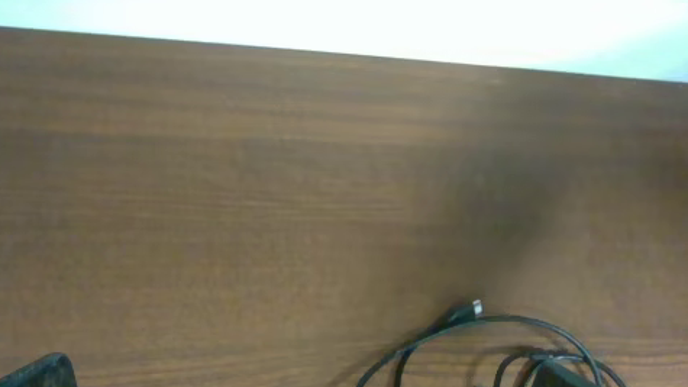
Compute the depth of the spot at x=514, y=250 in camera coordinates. It's about 54.3cm away.
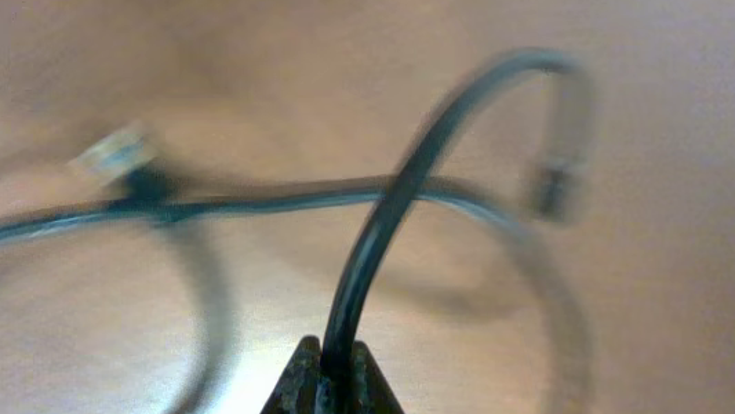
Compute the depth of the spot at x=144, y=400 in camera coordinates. It's about 15.2cm away.
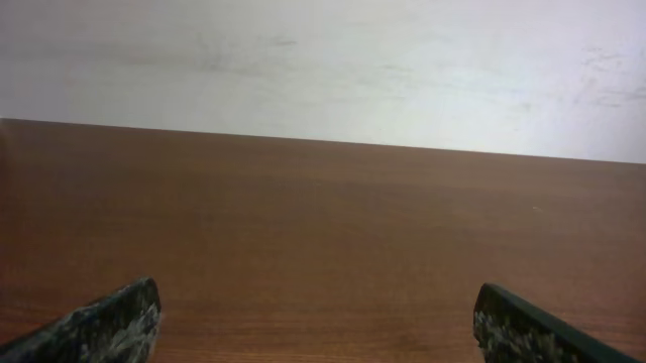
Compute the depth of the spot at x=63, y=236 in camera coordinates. It's about 35.2cm away.
